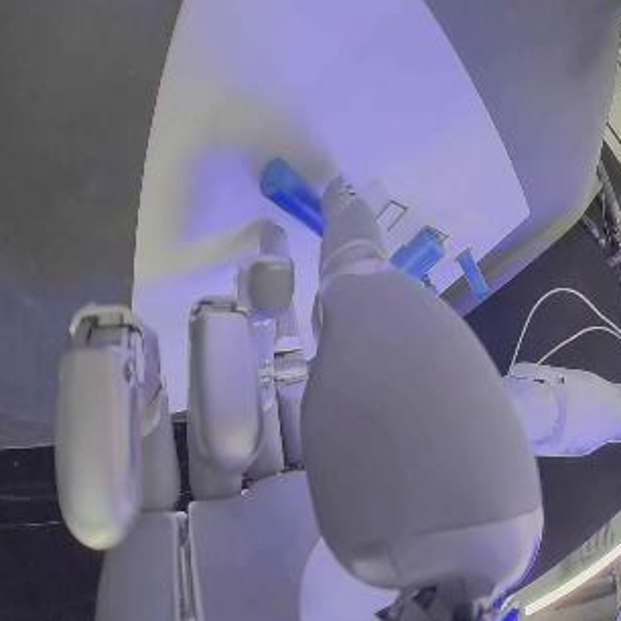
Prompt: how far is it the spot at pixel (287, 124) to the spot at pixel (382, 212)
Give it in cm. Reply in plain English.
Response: Measured point to point, the spot at pixel (287, 124) and the spot at pixel (382, 212) are 6.9 centimetres apart.

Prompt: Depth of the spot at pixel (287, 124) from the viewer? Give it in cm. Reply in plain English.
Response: Along the camera's viewing axis, the spot at pixel (287, 124) is 9.7 centimetres out.

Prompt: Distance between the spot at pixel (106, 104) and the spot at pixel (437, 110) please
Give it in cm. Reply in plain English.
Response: Measured point to point, the spot at pixel (106, 104) and the spot at pixel (437, 110) are 14.0 centimetres apart.

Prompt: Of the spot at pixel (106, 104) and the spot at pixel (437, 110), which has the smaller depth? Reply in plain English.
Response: Depth-wise, of the spot at pixel (106, 104) and the spot at pixel (437, 110), the nearer is the spot at pixel (106, 104).

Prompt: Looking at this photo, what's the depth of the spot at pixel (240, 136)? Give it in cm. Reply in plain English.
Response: Judging by eye, the spot at pixel (240, 136) is 9.4 centimetres from the camera.

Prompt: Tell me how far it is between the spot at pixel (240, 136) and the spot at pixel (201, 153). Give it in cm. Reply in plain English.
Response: Going straight from the spot at pixel (240, 136) to the spot at pixel (201, 153) covers 1.5 centimetres.

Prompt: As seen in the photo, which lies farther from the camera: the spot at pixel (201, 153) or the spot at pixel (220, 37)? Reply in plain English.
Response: Depth comparison of the spot at pixel (201, 153) and the spot at pixel (220, 37): the farther is the spot at pixel (201, 153).

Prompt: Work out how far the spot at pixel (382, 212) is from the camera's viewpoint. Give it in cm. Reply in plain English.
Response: The spot at pixel (382, 212) is at a depth of 14.4 centimetres.

